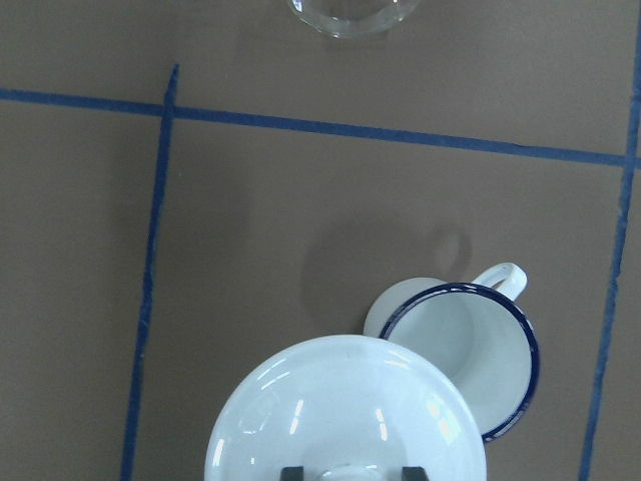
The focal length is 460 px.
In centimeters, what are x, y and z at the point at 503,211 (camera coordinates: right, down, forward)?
(15.6, -2.6, 39.7)

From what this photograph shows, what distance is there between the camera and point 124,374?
0.39 metres

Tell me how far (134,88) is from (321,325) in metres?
0.25

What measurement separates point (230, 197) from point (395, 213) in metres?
0.14

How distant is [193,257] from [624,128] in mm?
383

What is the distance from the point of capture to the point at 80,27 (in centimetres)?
38.2

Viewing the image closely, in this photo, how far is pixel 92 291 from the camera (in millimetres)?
389

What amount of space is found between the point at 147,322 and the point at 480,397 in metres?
0.27

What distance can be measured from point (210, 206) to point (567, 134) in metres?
0.31

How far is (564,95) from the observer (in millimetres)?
395

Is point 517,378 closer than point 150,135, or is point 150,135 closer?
point 517,378

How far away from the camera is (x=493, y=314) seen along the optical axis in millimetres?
318

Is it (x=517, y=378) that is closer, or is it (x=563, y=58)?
(x=517, y=378)

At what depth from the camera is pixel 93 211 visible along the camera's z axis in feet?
1.27

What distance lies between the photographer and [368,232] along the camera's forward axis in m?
0.39

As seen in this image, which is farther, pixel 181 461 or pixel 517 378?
pixel 181 461

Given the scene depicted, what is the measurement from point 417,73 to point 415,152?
0.217 ft

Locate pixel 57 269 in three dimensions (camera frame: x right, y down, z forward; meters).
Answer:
(-0.219, 0.022, 0.388)

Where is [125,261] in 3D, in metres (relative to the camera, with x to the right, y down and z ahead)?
(-0.163, 0.016, 0.388)

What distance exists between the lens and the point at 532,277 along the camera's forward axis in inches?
15.75

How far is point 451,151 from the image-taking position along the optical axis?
0.39m
